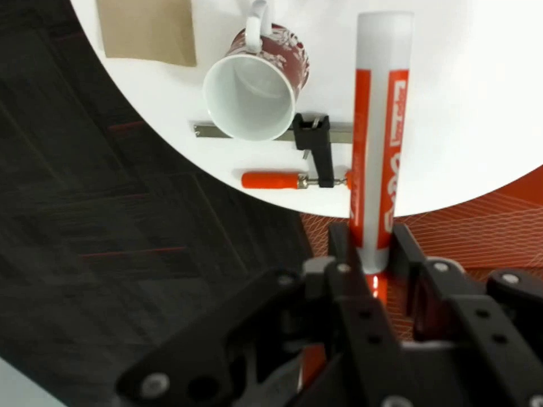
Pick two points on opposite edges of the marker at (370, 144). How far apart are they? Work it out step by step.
True size ≈ 1.6 cm
Edge pixels: (353, 144), (401, 145)
Apparent size = √((401 − 353)² + (145 − 144)²) = 48 px
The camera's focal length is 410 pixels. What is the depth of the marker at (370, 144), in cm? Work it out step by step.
Distance from the camera = focal length × true size ÷ apparent size = 410 × 1.6 ÷ 48 = 13.7 cm
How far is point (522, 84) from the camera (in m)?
0.435
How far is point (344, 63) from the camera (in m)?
0.450
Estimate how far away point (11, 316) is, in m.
2.937
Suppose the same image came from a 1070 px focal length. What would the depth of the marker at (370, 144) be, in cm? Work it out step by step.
Distance from the camera = focal length × true size ÷ apparent size = 1070 × 1.6 ÷ 48 = 35.7 cm
